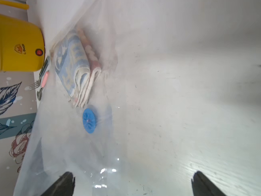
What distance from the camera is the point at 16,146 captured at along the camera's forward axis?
628 mm

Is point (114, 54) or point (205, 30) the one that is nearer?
point (205, 30)

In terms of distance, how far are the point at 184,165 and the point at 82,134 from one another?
268mm

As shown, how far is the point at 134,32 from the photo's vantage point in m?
0.210

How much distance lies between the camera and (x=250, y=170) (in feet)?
0.422

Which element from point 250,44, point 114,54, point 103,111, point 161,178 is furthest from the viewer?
point 103,111

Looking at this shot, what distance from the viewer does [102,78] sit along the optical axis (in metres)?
0.273

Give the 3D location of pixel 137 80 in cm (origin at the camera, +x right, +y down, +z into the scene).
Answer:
(1.1, -2.6, 21.3)

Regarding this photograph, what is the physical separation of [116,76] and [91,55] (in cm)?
8.6

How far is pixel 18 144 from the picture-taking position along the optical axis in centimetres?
63.5

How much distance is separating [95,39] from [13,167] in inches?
28.12

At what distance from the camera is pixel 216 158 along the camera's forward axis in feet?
0.485

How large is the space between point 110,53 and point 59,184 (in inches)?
8.27

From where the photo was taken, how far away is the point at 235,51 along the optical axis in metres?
0.130

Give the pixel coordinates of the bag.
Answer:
[66, 145]

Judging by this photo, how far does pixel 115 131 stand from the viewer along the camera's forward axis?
0.261 meters

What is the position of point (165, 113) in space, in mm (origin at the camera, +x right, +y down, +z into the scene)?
(48, 20, 186)

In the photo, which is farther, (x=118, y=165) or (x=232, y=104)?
(x=118, y=165)
